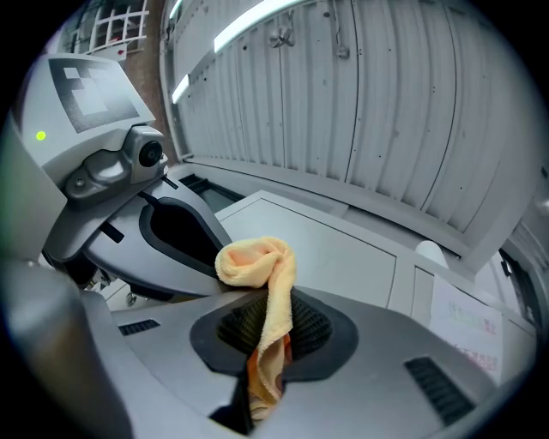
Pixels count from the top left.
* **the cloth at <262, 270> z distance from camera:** 11 centimeters
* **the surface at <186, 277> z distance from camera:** 6 centimeters
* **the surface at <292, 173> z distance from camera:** 143 centimeters
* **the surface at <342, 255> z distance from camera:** 15 centimeters
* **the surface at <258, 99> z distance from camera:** 123 centimeters
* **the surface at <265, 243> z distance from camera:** 12 centimeters
